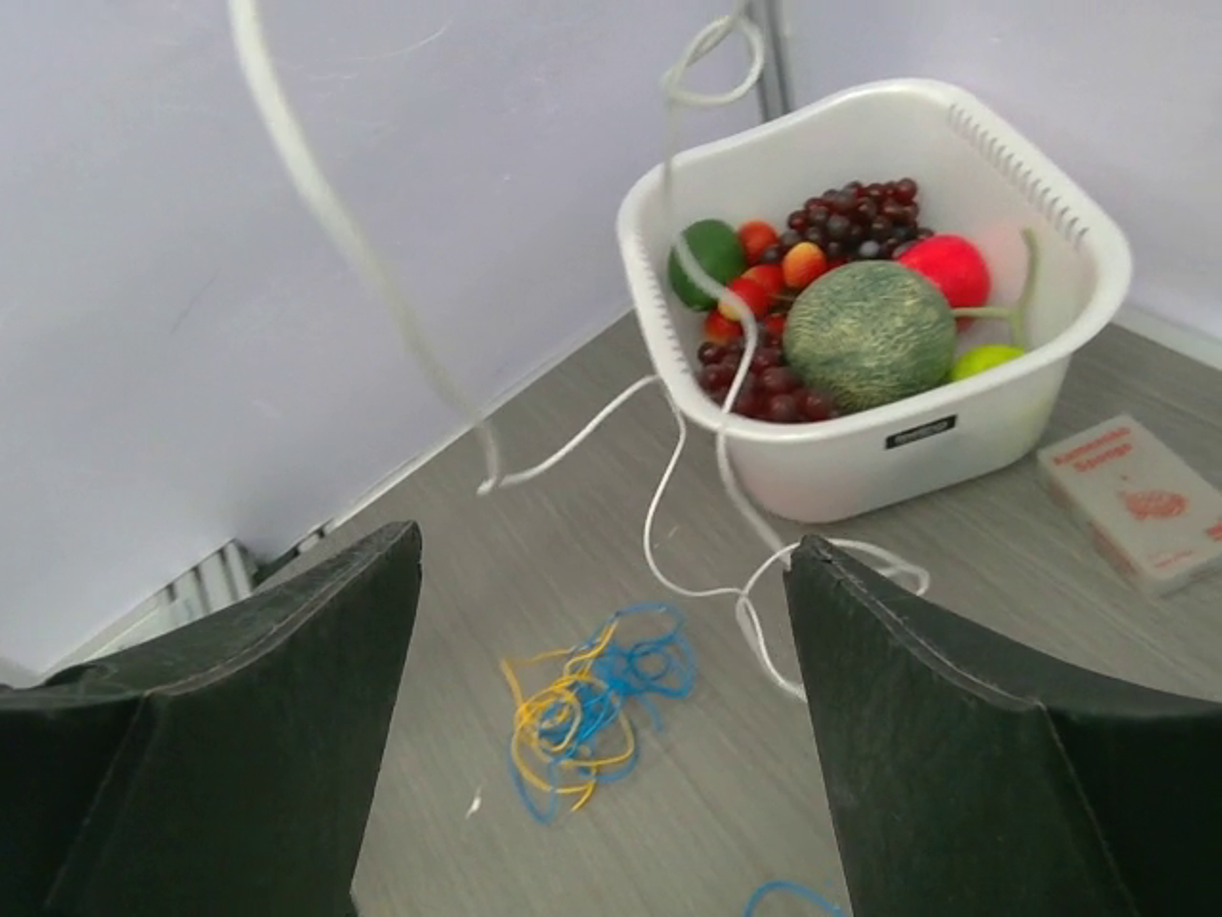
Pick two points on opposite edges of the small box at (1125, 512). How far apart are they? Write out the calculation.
Real span ≈ 7.6 cm
Edge pixels: (1095, 543), (1179, 459)
Apparent span = sqrt((1179 - 1095)^2 + (543 - 459)^2) = 119 px
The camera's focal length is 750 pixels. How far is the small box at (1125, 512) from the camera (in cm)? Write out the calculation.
Depth = focal length * real span / apparent span = 750 * 7.6 / 119 = 47.9 cm
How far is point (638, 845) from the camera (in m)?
0.46
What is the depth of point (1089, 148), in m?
0.55
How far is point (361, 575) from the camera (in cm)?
11.7
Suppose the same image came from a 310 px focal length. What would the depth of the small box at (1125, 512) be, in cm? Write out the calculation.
Depth = focal length * real span / apparent span = 310 * 7.6 / 119 = 19.8 cm
